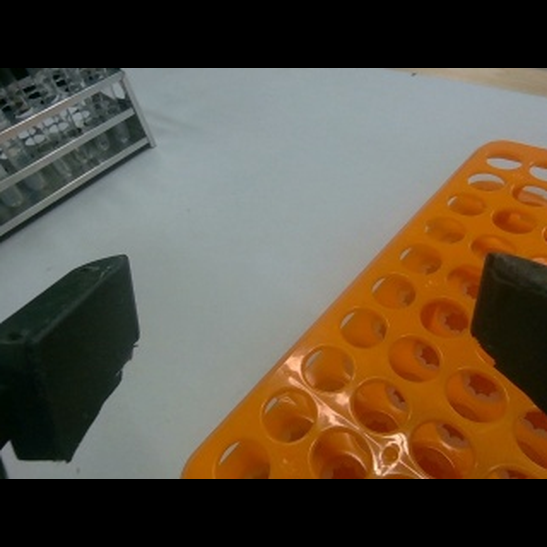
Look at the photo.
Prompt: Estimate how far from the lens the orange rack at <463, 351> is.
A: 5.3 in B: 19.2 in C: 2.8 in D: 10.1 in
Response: A

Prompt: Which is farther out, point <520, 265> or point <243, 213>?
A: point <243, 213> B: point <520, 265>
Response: A

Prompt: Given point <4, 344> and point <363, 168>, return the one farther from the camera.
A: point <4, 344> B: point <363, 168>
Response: B

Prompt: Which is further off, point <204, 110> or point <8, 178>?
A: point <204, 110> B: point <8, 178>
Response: A

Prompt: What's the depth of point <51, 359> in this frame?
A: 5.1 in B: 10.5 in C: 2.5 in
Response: C

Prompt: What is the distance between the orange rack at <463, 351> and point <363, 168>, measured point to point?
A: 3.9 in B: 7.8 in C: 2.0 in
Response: B

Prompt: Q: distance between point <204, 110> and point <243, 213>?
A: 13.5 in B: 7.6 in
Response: B

